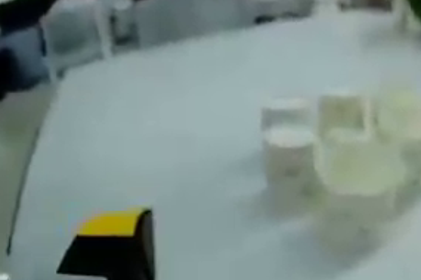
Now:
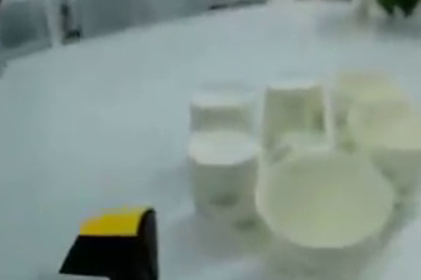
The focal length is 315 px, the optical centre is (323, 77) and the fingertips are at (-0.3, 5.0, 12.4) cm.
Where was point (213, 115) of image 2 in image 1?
[280, 115]
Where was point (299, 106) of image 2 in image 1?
[346, 110]
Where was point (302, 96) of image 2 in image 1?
[348, 102]
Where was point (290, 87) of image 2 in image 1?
[339, 95]
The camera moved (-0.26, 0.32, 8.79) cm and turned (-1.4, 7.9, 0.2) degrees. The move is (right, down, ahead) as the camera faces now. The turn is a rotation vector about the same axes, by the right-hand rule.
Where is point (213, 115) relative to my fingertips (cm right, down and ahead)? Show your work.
Match in image 1: (280, 115)
Lens distortion: too large to triangulate
Depth by eye ≈ 25.0 cm
Right of the camera ≈ -9.2 cm
Down from the camera ≈ 3.2 cm
Offset = (right, down, depth) - fingertips = (-9.2, 3.2, 25.0) - (-0.3, 5.0, 12.4) = (-8.9, -1.8, 12.6) cm
Would the fingertips close on that exact spot? no
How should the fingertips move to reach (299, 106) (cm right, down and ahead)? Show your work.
Match in image 1: (346, 110)
Lens distortion: small
Without the rotation = (346, 110) rotated by (1.4, -7.9, -0.2) degrees = (303, 102)
Disparity in x = 303 - 299 = 4 px, too small to triangulate
Depth by eye ≈ 29.0 cm
Right of the camera = (x - centre x) * depth / focal length = (299 - 323) * 29.0 / 315 = -2.2 cm
Down from the camera = (y - centre y) * depth / focal length = (106 - 77) * 29.0 / 315 = 2.7 cm
Offset = (right, down, depth) - fingertips = (-2.2, 2.7, 29.0) - (-0.3, 5.0, 12.4) = (-1.9, -2.3, 16.6) cm
Would the fingertips close on that exact spot? no
